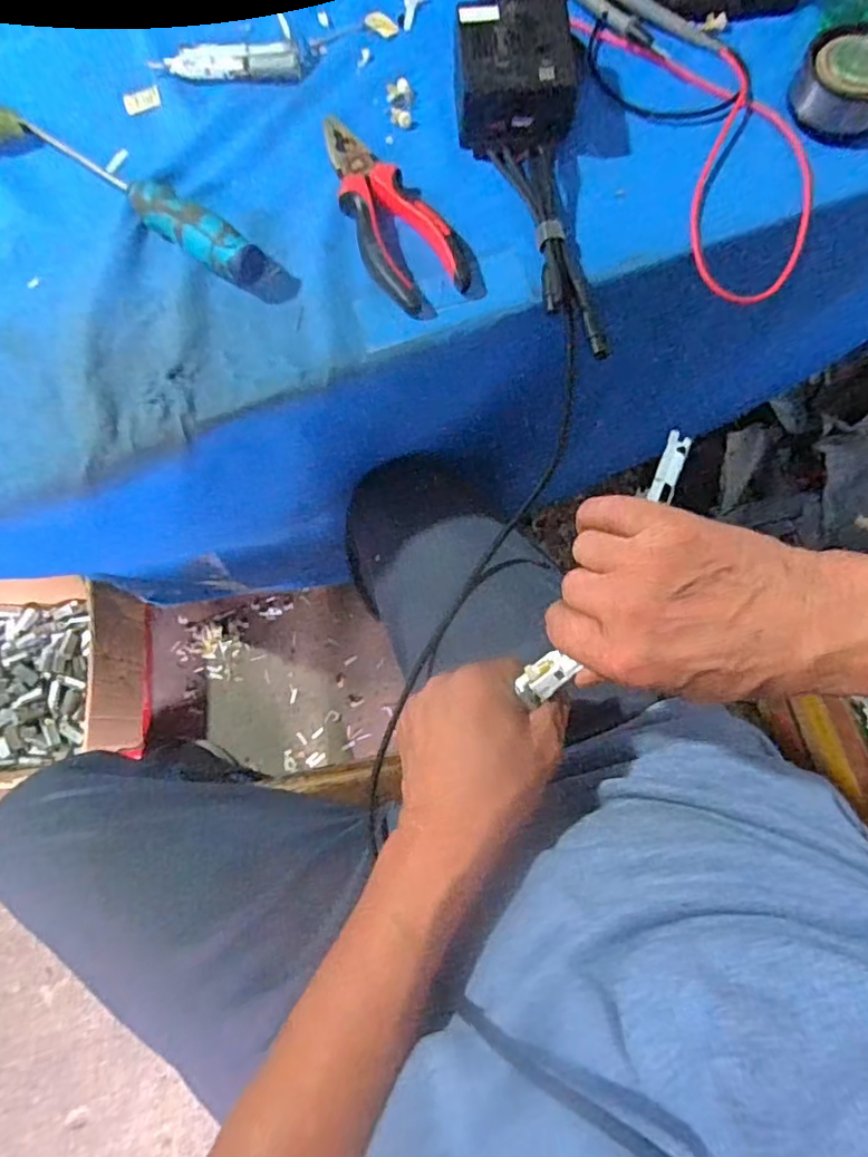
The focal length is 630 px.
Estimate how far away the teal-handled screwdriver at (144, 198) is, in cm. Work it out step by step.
Edges: (21, 120), (260, 282)
Physical span across the view ≈ 19.1 cm
Span in pixels = √((260 − 21)² + (282 − 120)²) = 289 px
Depth = focal length × physical span ÷ span in pixels = 630 × 19.1 ÷ 289 = 41.6 cm
